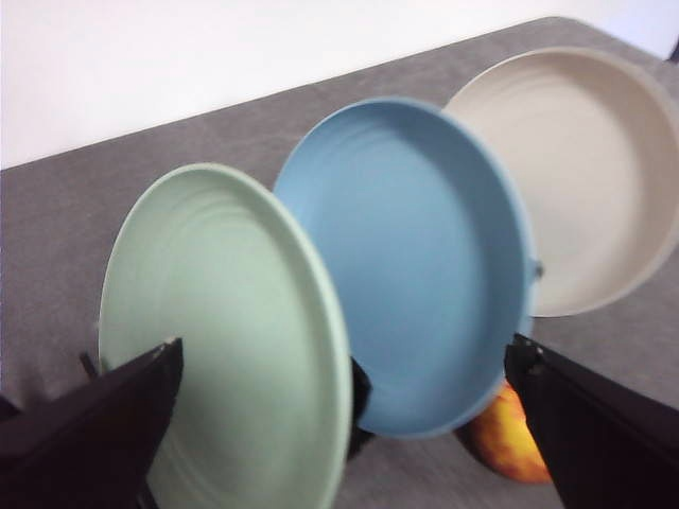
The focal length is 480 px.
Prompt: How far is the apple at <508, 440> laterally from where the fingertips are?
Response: 96 mm to the right.

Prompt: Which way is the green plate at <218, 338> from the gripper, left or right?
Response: Left.

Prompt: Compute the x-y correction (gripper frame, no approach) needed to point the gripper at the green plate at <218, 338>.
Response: 68 mm to the left / 59 mm down.

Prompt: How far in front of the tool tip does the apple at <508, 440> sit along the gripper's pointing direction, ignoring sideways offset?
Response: About 116 mm.

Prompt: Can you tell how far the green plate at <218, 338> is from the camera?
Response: About 254 mm.

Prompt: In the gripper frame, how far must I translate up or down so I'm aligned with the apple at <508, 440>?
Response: 133 mm down.

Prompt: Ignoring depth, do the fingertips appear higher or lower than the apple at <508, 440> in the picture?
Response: Higher.

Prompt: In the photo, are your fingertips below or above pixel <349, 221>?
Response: Below.

